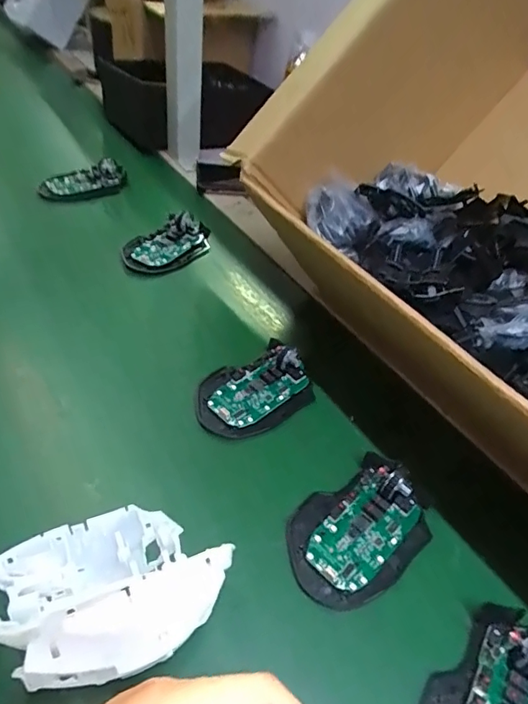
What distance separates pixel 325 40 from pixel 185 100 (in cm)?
26.0

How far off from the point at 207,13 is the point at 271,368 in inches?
19.75

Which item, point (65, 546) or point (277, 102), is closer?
point (65, 546)

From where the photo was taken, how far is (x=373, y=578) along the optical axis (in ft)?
1.004

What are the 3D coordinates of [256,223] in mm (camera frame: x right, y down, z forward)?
(-10, -166, 631)

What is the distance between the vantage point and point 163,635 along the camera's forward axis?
0.759ft

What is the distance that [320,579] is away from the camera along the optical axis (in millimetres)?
306

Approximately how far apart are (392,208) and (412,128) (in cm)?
9.1

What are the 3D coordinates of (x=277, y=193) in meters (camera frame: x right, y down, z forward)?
(0.012, -0.146, 0.447)

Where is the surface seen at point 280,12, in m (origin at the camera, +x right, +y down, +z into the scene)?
(0.025, -0.522, 0.748)

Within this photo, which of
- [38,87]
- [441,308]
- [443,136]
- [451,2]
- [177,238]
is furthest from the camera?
[38,87]

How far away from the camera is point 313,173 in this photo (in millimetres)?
446

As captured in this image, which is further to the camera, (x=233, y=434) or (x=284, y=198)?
(x=284, y=198)

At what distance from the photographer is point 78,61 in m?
1.161

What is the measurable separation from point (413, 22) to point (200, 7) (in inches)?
13.41

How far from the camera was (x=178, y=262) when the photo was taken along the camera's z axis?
0.546 meters

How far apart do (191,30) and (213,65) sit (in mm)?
183

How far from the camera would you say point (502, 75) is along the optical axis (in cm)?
48.1

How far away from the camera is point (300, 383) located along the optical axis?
0.422 m

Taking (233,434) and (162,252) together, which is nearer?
(233,434)

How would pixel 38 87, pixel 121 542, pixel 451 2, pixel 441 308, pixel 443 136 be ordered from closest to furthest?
pixel 121 542 → pixel 441 308 → pixel 451 2 → pixel 443 136 → pixel 38 87

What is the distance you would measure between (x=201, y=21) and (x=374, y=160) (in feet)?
1.102

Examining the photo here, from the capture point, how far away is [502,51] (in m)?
0.463
